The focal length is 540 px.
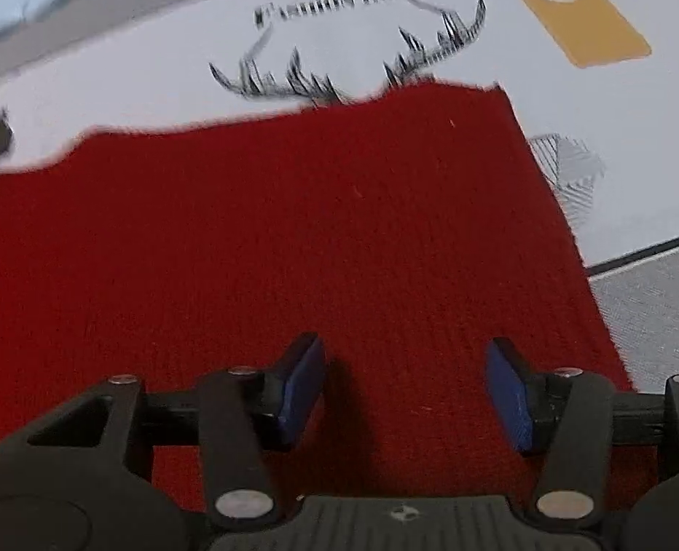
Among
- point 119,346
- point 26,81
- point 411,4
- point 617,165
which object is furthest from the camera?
point 26,81

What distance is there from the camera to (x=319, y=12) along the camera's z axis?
0.349m

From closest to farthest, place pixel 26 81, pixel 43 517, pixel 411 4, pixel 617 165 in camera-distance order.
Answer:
pixel 43 517 → pixel 617 165 → pixel 411 4 → pixel 26 81

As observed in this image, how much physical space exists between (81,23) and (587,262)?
461 millimetres

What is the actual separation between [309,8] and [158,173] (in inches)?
7.61

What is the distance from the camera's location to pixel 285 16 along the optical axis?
0.354m

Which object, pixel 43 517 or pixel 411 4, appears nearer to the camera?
pixel 43 517

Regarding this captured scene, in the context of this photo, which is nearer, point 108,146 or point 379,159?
point 379,159

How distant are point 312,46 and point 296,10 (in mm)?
49

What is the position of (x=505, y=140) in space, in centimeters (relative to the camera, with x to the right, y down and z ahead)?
(6.5, -5.3, 20.4)

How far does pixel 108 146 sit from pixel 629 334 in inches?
10.24

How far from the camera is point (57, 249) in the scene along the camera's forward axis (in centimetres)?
22.3

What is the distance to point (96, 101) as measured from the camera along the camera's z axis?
0.352 metres

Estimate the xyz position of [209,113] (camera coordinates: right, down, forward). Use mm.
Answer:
(-81, -96, 316)

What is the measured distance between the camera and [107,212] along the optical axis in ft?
0.751

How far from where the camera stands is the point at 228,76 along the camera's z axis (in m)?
0.331

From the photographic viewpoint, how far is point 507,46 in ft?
0.981

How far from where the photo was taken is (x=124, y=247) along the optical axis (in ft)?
0.705

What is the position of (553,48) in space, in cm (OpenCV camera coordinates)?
(12.8, -13.7, 29.2)

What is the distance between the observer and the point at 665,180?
0.762ft

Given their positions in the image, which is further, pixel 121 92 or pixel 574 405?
pixel 121 92

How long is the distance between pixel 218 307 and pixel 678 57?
0.986 ft

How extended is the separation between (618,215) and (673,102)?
3.73 inches
